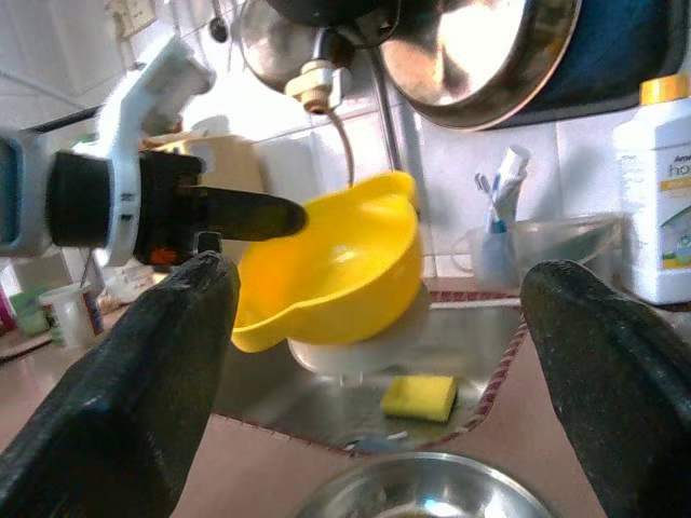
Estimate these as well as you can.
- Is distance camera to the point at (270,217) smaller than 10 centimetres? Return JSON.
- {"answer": false}
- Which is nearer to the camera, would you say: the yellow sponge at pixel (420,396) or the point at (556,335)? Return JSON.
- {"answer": "point at (556,335)"}
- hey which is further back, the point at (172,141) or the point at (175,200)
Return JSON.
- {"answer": "point at (172,141)"}
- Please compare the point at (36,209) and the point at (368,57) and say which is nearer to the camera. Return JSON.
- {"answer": "point at (36,209)"}
